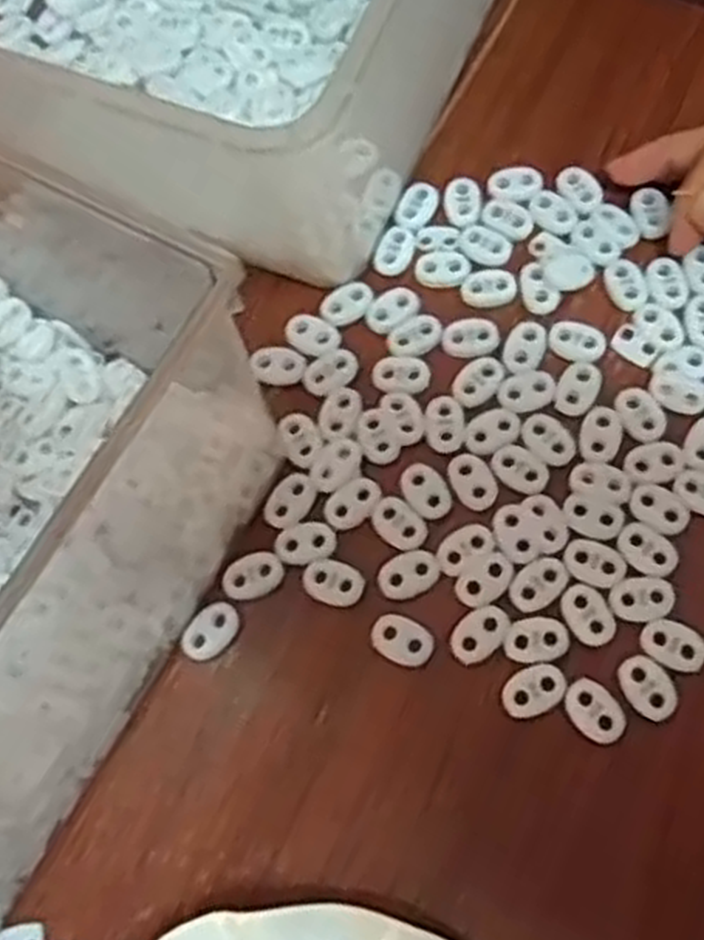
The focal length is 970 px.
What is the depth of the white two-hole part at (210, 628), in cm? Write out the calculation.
Edges: (231, 604), (190, 659)
Physical span ≈ 2.5 cm
Apparent span = √((231 − 190)² + (659 − 604)²) = 69 px
Distance = focal length × physical span ÷ apparent span = 970 × 2.5 ÷ 69 = 35.1 cm
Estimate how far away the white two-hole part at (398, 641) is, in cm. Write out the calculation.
Edges: (370, 640), (434, 640)
Physical span ≈ 2.3 cm
Apparent span = 434 − 370 = 64 px
Distance = focal length × physical span ÷ apparent span = 970 × 2.3 ÷ 64 = 34.9 cm
